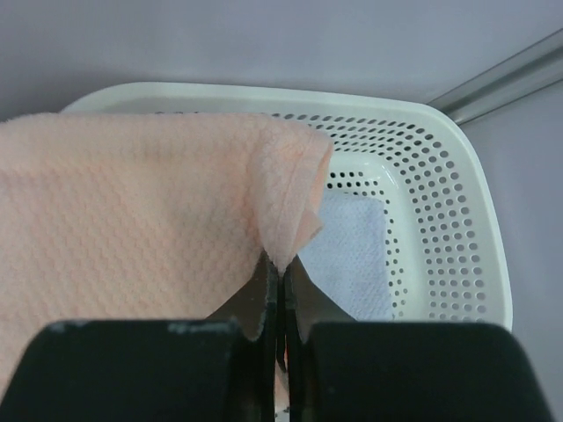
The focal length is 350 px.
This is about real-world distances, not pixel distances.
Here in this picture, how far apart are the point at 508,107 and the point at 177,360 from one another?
1.146 feet

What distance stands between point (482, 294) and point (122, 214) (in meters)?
0.310

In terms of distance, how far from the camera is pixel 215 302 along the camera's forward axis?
0.516 feet

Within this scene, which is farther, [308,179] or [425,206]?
[425,206]

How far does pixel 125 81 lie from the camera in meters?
0.196

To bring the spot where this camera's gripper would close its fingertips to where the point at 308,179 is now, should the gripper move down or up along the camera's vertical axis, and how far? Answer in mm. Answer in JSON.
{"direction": "up", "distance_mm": 34}

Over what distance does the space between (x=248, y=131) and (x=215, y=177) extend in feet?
0.087

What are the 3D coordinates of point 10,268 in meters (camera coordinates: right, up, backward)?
(-0.123, -0.024, -0.152)

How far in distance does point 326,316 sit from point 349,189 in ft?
0.916

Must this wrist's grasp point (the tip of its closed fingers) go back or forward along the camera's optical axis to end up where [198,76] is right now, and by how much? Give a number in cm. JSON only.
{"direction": "forward", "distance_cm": 5.8}

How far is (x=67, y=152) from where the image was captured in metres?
0.160

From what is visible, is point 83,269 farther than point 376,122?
No

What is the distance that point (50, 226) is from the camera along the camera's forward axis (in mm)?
159

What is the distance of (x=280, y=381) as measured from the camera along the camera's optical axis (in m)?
0.090

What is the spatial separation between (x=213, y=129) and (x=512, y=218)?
0.936 ft

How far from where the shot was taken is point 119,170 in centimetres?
16.4

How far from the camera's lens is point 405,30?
7.86 inches

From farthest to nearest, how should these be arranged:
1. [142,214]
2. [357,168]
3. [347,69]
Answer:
[357,168] → [347,69] → [142,214]

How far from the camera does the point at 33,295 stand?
15.2 cm

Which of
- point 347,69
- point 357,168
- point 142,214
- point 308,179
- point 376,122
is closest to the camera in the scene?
point 308,179

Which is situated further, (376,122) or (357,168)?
(357,168)

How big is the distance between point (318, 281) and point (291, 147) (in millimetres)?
171

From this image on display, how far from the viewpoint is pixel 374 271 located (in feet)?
1.020

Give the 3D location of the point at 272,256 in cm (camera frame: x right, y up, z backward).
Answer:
(-0.5, -1.6, -13.2)

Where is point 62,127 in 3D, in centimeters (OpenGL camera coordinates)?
(-10.3, 4.1, -15.8)

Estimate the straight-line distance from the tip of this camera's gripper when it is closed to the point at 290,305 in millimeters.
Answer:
62

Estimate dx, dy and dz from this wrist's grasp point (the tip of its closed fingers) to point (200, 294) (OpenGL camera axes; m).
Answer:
(-0.037, -0.017, -0.009)
